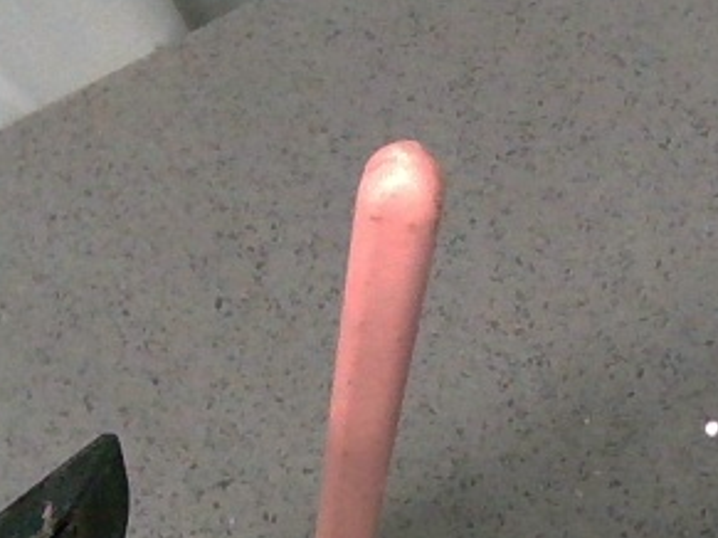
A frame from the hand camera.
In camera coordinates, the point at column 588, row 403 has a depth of 29cm.
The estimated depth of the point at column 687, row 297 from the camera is 30cm.
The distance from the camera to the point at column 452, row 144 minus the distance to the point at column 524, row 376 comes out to 5cm.
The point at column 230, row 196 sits 37cm from the camera.
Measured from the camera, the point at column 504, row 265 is 32cm away.
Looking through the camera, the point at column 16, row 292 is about 38cm away.
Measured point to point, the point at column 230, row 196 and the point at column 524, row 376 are 13cm apart.
